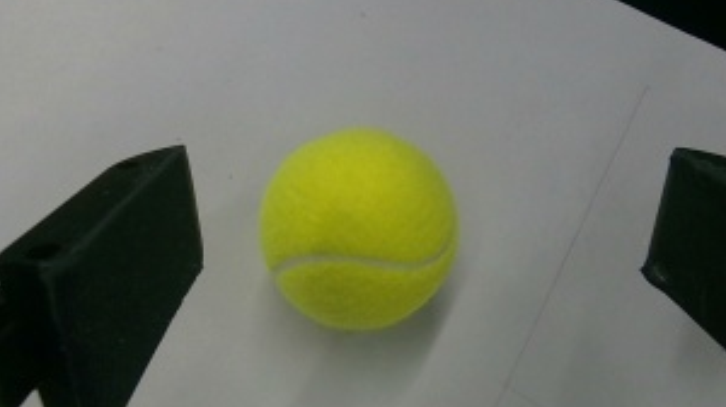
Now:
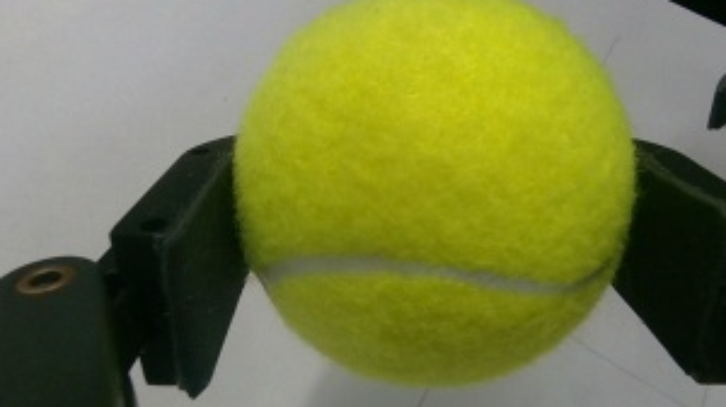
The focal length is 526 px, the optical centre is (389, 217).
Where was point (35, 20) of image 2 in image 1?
[32, 93]
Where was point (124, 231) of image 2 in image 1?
on the gripper
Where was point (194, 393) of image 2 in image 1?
on the gripper
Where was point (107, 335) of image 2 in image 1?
on the gripper
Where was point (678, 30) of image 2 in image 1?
[711, 74]
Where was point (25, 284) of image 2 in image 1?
on the gripper
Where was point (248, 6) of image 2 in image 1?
[254, 66]
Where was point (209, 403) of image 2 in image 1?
out of view
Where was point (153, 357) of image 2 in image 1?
on the gripper
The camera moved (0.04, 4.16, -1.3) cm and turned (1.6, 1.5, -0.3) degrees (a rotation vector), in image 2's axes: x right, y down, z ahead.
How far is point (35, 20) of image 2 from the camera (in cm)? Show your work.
Same point in image 1: (32, 93)
Lens distortion: small
With the camera's turn undone = (32, 93) rotated by (-1.6, -1.5, 0.3) degrees = (14, 104)
Parallax in y = 104 - 20 = 84 px
Pixels from centre = 104 - 217 = -113 px
Depth = (focal length · move down - pixels from centre · move ahead) / parallax = (526 · 4.16 - (-113) · (-1.3)) / 84 = (2188.16 - 146.9) / 84 = 2041.26 / 84 = 24.3 cm
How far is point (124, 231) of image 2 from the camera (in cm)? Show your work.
Same point in image 1: it moves with the camera, so can't triangulate
Estimated depth ≈ 7.5 cm
